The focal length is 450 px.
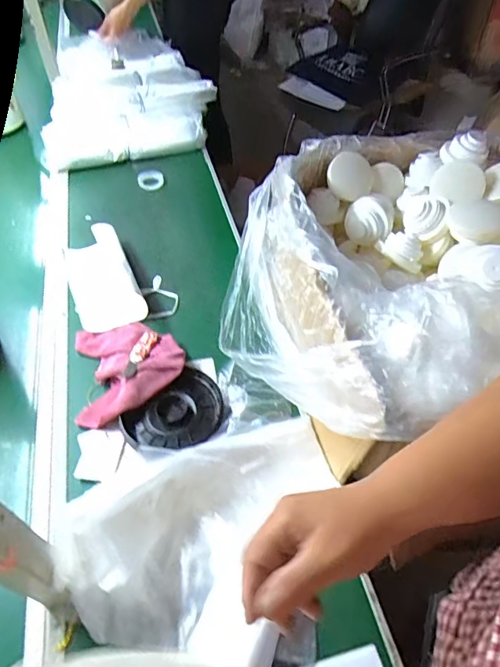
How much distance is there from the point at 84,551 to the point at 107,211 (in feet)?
2.368

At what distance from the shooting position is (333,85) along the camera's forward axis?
2.006 meters

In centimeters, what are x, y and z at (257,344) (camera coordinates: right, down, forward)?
(1.1, 1.8, 71.0)

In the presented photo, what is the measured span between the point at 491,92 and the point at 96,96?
203.2 cm

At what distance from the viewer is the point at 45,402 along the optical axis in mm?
667

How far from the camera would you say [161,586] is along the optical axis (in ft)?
1.653

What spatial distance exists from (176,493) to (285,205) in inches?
18.17

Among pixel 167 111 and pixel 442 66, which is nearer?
pixel 167 111

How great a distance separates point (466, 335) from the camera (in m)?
0.466

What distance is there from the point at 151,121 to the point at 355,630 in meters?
1.145

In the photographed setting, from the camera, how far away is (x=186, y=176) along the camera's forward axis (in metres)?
1.075

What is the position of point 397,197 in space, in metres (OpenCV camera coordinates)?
(0.292, -0.269, 0.891)

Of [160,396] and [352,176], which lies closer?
[160,396]

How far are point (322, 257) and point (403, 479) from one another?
0.360m

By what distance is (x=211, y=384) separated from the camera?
2.204 ft

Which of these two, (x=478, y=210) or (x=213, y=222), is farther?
(x=213, y=222)

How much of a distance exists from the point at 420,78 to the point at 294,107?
1.979 feet

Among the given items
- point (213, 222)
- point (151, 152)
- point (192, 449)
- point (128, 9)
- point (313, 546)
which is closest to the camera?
point (313, 546)

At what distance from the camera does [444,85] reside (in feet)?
7.344

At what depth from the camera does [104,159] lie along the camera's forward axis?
1.090m

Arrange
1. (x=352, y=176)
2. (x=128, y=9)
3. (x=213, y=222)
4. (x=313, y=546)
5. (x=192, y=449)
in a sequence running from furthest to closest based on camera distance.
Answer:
(x=128, y=9), (x=213, y=222), (x=352, y=176), (x=192, y=449), (x=313, y=546)

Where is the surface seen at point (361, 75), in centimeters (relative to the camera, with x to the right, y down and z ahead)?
(48.4, -111.9, 195.7)

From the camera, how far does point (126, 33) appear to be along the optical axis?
1510 mm
